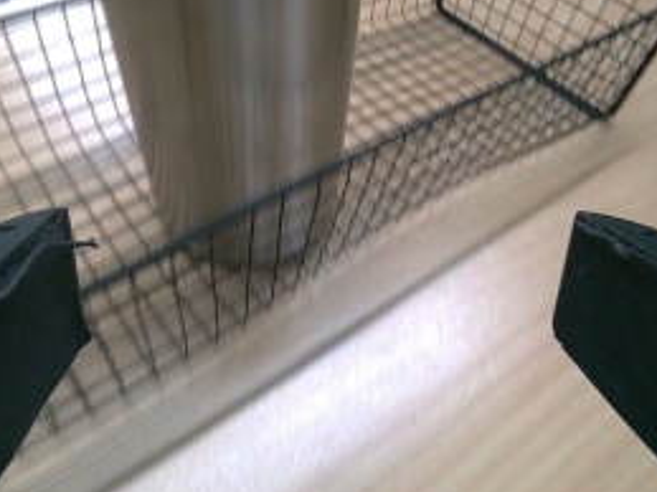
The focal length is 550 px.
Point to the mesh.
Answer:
(506, 54)

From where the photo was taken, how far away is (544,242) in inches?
11.24

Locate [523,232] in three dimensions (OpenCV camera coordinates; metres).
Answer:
(0.099, -0.007, 0.289)

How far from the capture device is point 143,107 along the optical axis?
0.20m

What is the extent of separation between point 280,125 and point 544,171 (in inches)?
7.34

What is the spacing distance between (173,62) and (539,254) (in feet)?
0.65

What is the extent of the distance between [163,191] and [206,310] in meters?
0.06

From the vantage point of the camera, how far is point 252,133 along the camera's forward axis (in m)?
0.19

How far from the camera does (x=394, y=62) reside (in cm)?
37.1

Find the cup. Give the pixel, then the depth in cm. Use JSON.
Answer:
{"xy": [234, 92], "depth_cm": 17.7}

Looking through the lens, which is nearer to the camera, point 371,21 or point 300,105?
point 300,105

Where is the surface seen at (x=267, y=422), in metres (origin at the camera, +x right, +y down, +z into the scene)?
(-0.024, 0.070, 0.217)

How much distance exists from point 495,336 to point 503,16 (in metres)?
0.27

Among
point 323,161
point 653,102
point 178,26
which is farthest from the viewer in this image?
point 653,102

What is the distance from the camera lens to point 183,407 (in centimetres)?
21.7

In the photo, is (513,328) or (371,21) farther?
(371,21)

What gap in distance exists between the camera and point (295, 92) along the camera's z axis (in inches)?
7.27

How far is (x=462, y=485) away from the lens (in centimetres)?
21.1

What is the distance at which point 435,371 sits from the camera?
9.36 inches
